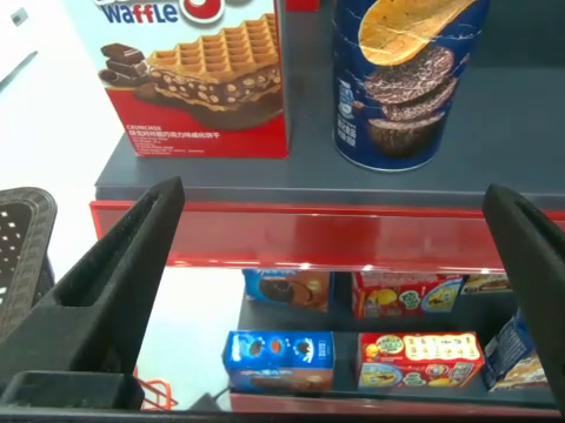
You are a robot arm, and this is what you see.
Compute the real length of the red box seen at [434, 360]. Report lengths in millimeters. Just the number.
154

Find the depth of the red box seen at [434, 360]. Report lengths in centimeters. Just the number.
46.8

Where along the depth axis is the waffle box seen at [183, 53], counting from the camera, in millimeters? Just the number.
187

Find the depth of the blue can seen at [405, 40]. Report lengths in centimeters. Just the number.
17.2

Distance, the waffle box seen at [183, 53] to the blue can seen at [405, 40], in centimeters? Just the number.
10.6

